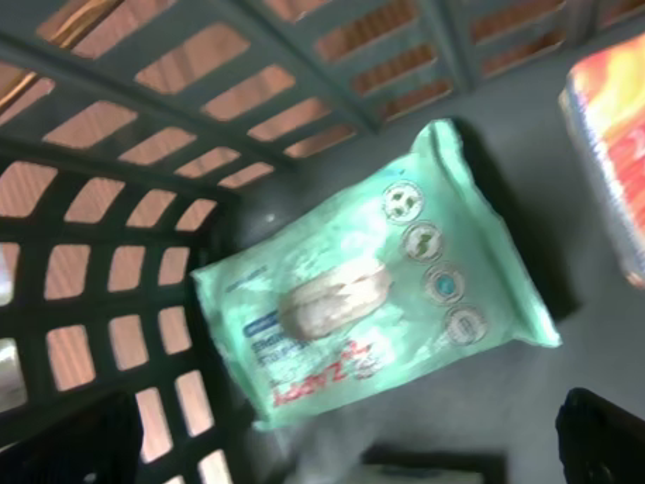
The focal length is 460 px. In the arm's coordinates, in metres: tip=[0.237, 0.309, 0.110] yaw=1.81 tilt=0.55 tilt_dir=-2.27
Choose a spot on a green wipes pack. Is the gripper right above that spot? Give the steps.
Green wipes pack: at (383, 290)
Going straight down, the gripper lands at: (407, 349)
Error right in the picture ≈ -0.008 m
Error up in the picture ≈ 0.019 m
Picture right, in the arm's axes = (cos(yaw), sin(yaw)) = (cos(1.81), sin(1.81)) = (-0.237, 0.972)
Picture up, in the arm's axes = (-sin(yaw), cos(yaw)) = (-0.972, -0.237)
Move = error right × picture right + error up × picture up = -0.008 × (-0.237, 0.972) + 0.019 × (-0.972, -0.237) = (-0.017, -0.012) m
Goal = tip + move = (0.237, 0.309) + (-0.017, -0.012) = (0.220, 0.297) m
Length of the move = √((-0.017)² + (-0.012)²) = 0.021 m
Lined up (within 0.02 m)? 0.021 ≥ 0.02, so no
